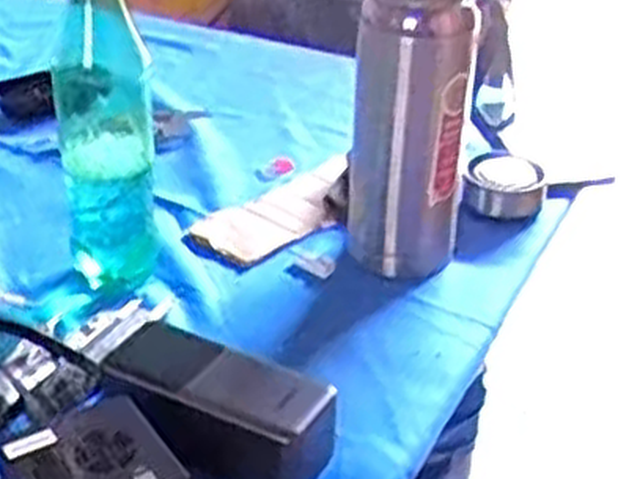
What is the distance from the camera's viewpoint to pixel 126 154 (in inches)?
27.33

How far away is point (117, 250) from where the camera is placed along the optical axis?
728mm

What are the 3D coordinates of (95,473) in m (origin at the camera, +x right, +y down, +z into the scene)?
(-0.111, 0.115, 0.517)

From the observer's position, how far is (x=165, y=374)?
582 mm

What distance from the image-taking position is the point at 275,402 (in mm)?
561

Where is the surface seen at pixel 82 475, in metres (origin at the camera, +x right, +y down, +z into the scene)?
(-0.117, 0.116, 0.518)

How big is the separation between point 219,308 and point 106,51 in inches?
7.34

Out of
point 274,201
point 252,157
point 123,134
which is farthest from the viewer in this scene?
point 252,157

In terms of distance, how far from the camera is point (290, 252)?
30.41 inches

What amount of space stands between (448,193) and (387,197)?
4.4cm

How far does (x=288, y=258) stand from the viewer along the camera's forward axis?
2.504 feet

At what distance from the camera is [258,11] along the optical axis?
2.377 meters

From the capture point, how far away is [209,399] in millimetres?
563

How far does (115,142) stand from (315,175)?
0.734 ft

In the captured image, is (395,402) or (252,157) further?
(252,157)

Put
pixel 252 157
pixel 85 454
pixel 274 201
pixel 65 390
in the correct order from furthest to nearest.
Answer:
1. pixel 252 157
2. pixel 274 201
3. pixel 65 390
4. pixel 85 454

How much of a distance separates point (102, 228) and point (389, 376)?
0.731 ft

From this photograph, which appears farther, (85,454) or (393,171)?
(393,171)

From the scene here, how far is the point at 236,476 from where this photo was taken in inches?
22.53

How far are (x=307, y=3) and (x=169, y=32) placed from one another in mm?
1245

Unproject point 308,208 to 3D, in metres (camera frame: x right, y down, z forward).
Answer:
(-0.009, -0.025, 0.825)

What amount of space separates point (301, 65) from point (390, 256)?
39.1 centimetres
